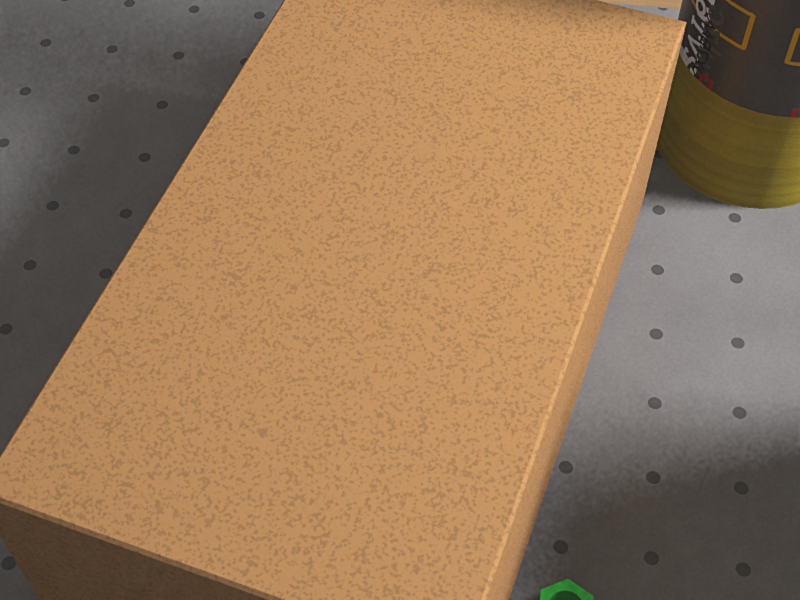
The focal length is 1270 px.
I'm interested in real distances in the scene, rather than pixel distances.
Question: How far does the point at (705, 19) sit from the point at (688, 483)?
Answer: 13 cm

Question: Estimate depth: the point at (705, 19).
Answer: 35 cm

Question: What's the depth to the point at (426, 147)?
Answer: 30 cm

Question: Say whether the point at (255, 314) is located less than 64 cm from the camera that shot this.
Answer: yes

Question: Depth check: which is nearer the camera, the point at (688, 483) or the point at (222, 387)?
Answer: the point at (222, 387)

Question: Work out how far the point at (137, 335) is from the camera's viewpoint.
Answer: 27 cm

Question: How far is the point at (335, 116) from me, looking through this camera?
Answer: 31 cm

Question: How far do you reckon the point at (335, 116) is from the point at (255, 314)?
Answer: 6 cm

